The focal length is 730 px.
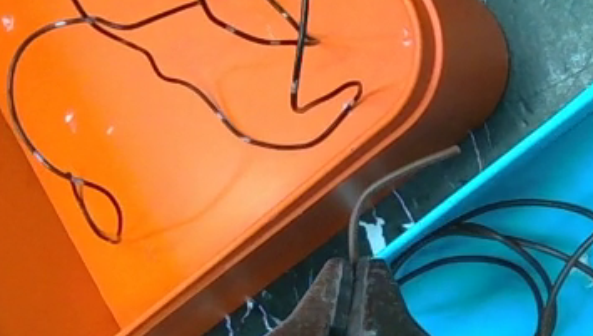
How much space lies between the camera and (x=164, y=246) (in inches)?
10.72

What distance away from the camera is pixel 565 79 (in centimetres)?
19.3

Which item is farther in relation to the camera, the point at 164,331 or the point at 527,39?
the point at 164,331

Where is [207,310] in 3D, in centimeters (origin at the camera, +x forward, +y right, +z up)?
(23.4, -2.7, -4.5)

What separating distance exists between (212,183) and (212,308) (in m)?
0.05

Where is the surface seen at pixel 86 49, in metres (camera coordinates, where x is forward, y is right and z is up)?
(0.286, -0.078, 0.044)

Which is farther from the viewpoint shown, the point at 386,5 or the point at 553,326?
the point at 386,5

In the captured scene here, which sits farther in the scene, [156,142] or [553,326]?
[156,142]

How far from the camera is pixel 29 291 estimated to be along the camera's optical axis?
10.59 inches

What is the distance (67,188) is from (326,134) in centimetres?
12.0

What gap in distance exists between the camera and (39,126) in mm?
303

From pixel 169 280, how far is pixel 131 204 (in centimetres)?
3.2

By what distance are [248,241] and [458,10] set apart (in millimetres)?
78

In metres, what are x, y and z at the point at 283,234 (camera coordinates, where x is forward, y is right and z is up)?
(0.194, -0.003, -0.018)

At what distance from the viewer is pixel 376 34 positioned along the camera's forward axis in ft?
0.72

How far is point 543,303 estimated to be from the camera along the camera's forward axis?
0.20 meters

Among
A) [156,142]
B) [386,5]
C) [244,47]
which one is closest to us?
[386,5]

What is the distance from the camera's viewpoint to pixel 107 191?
0.28m

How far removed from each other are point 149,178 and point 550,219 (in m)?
0.15

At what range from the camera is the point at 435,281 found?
0.21 m

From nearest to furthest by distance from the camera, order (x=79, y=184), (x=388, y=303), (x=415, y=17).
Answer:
(x=388, y=303), (x=415, y=17), (x=79, y=184)

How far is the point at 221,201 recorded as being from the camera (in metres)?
0.26

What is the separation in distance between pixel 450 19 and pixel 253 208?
10.9cm
